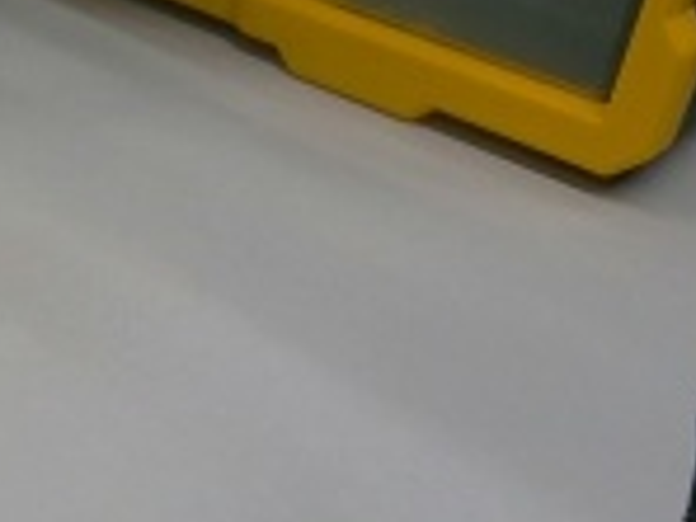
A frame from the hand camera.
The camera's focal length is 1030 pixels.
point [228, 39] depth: 39.0 cm
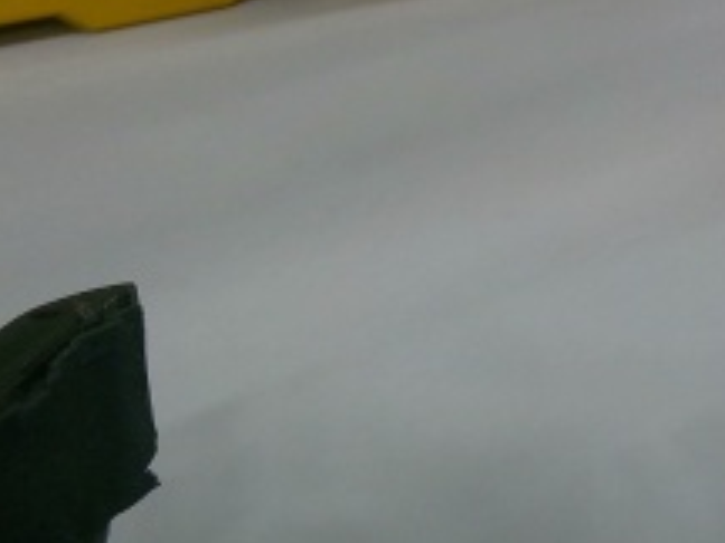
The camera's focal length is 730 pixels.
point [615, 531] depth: 13.2 cm
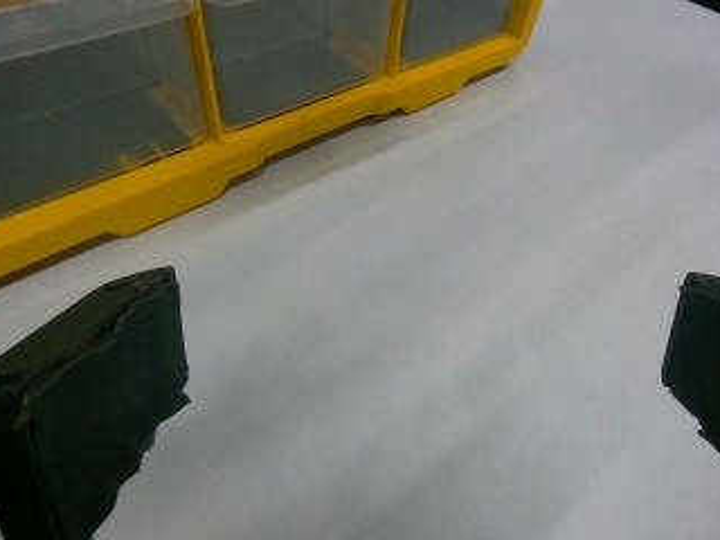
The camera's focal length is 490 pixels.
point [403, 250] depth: 24.6 cm
